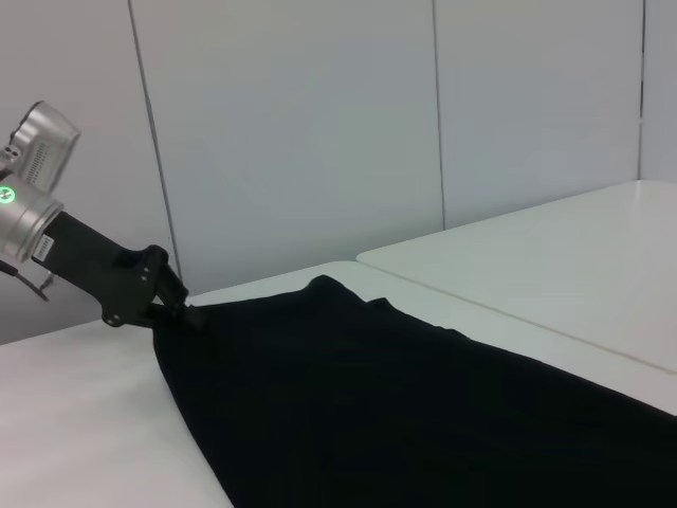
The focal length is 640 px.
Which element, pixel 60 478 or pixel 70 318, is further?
pixel 70 318

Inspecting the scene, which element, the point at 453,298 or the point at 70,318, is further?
the point at 70,318

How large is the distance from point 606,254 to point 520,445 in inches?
16.61

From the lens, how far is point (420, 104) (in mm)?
905

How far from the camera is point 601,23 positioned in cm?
100.9

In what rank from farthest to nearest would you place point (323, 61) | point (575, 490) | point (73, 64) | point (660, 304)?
point (323, 61), point (73, 64), point (660, 304), point (575, 490)

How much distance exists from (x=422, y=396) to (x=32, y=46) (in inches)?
21.96

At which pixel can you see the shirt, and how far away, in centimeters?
(402, 402), 45.3 centimeters

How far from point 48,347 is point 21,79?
290 millimetres

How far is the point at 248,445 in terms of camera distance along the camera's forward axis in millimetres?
420

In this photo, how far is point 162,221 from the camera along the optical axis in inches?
31.08

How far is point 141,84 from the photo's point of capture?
746mm

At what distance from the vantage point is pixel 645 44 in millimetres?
1040

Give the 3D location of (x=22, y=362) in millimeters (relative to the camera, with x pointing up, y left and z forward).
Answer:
(-100, 304, 611)

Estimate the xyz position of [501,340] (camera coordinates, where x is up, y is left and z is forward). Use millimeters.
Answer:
(-71, -133, 544)

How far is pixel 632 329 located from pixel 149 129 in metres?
0.56

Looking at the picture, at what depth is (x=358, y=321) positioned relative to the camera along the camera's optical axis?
1.943 ft

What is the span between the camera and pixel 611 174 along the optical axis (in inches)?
42.82
